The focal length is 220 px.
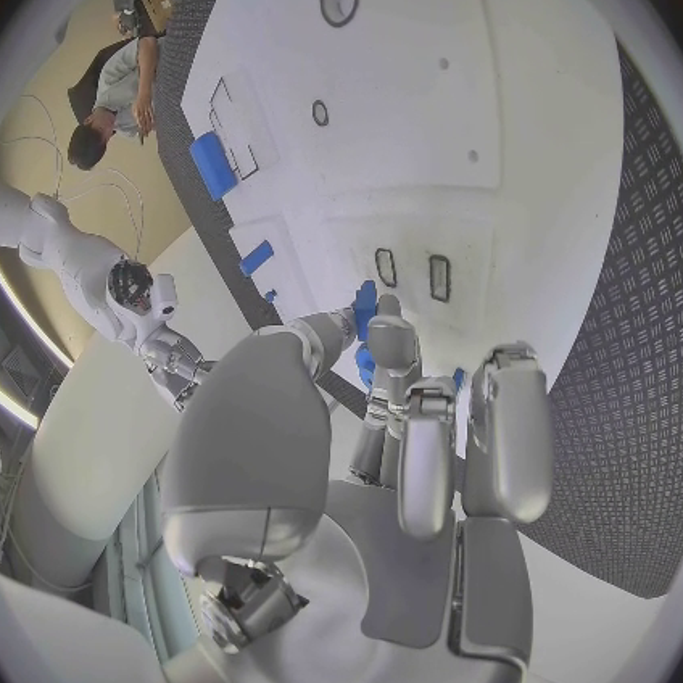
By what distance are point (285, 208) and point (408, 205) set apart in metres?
0.123

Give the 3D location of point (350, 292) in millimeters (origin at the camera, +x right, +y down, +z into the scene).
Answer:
(8, -34, 189)

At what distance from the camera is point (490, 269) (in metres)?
0.092

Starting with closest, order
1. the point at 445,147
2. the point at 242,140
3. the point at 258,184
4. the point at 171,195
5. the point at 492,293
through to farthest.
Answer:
1. the point at 445,147
2. the point at 492,293
3. the point at 242,140
4. the point at 258,184
5. the point at 171,195

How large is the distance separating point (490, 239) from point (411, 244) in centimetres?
4.3

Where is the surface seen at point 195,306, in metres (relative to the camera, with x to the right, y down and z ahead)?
(-0.964, -0.197, 1.262)

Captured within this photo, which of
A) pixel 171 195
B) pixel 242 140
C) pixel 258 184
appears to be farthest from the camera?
pixel 171 195

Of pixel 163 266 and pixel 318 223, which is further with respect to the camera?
pixel 163 266

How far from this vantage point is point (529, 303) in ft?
0.276

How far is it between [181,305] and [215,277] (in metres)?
0.269

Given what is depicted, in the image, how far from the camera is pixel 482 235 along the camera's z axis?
8.5 cm

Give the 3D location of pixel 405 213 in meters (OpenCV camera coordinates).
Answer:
(0.034, -0.055, 0.108)

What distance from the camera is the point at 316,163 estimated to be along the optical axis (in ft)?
0.405

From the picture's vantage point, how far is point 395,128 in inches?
3.15

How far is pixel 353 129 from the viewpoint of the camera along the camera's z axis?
0.306 ft

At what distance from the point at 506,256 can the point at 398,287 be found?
0.069m

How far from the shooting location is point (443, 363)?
0.158 metres

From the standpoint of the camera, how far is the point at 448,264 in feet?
0.339

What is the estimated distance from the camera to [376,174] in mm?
102

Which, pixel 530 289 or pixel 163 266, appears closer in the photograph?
pixel 530 289

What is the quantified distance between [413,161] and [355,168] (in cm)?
3.5

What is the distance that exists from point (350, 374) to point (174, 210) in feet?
4.610

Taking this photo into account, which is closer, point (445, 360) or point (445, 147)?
point (445, 147)
